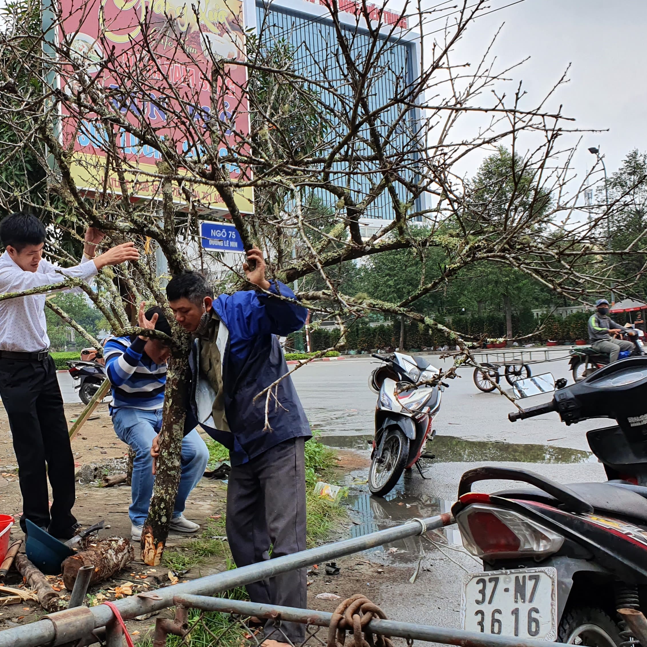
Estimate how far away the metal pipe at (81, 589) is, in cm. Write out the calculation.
Opposite edges: (88, 564), (73, 607)
Physical size ≈ 9.7 cm
Apparent size = √((88 − 73)² + (607 − 564)²) = 46 px
Focal length ≈ 720 px
Depth = focal length × physical size ÷ apparent size = 720 × 9.7 ÷ 46 = 151.8 cm
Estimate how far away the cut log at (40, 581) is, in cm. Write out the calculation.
Opposite edges: (19, 550), (57, 610)
Physical size ≈ 32.7 cm
Apparent size = √((57 − 19)² + (610 − 550)²) = 71 px
Depth = focal length × physical size ÷ apparent size = 720 × 32.7 ÷ 71 = 331.6 cm
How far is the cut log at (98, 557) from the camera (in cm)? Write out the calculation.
Opposite edges: (63, 580), (132, 545)
Physical size ≈ 37.7 cm
Apparent size = √((132 − 63)² + (580 − 545)²) = 77 px
Depth = focal length × physical size ÷ apparent size = 720 × 37.7 ÷ 77 = 352.5 cm
